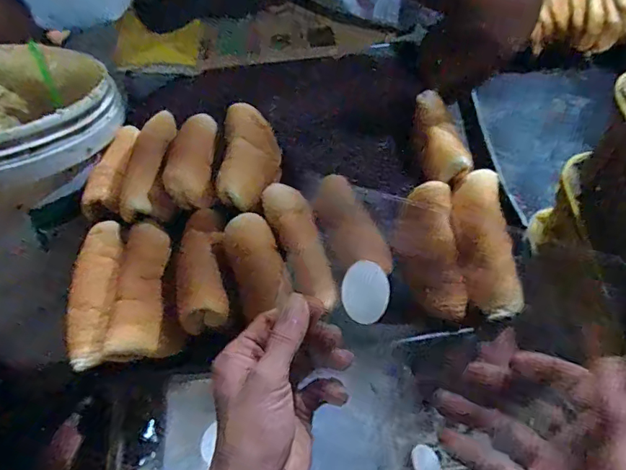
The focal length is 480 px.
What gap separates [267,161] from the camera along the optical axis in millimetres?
534

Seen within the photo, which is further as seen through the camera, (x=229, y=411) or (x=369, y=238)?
(x=369, y=238)

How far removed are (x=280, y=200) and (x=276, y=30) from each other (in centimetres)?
35.0

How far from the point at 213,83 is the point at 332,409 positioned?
508mm

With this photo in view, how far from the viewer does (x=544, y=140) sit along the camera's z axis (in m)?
0.982

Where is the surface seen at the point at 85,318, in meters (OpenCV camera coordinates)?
(-0.221, 0.082, 0.463)

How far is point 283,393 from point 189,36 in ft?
1.980

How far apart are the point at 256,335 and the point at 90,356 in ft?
0.689

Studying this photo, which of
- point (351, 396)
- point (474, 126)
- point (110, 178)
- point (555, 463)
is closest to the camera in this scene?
point (555, 463)

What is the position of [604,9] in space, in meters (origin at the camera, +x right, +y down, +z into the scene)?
(0.621, -0.481, 1.020)

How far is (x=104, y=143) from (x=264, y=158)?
20.0 cm

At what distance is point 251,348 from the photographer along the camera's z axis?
1.059ft

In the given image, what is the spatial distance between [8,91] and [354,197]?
0.494 metres

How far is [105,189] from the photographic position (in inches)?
20.84

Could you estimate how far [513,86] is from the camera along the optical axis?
104.6 cm

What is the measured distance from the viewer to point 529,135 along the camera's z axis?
0.985 metres

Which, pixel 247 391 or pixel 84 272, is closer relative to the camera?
pixel 247 391

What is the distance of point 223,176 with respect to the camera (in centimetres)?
49.0

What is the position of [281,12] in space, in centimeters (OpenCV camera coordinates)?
(-4.7, -33.6, 72.2)

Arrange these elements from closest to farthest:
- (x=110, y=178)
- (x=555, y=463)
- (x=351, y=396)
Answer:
(x=555, y=463)
(x=351, y=396)
(x=110, y=178)

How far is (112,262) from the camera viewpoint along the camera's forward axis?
0.499 metres

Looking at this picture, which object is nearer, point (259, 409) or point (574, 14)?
point (259, 409)

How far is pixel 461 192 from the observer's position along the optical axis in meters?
0.523
